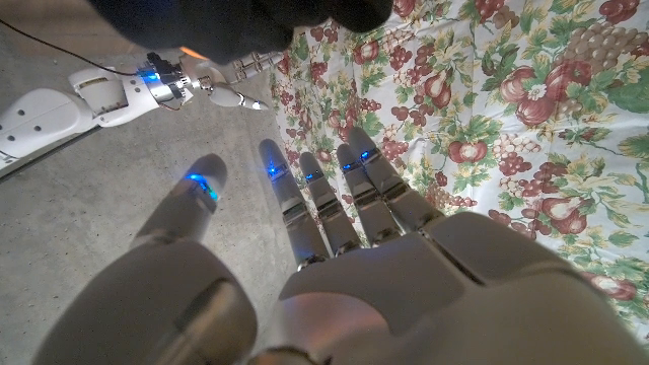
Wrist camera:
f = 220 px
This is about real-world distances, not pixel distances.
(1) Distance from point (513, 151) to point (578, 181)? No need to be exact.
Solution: 136 mm.
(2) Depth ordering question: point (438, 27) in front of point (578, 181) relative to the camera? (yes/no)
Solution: No.
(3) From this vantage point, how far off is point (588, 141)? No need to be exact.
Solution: 476 mm.
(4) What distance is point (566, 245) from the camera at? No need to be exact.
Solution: 567 mm.
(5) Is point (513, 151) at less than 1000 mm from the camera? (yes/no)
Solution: Yes.
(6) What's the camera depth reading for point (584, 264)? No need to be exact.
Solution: 555 mm.
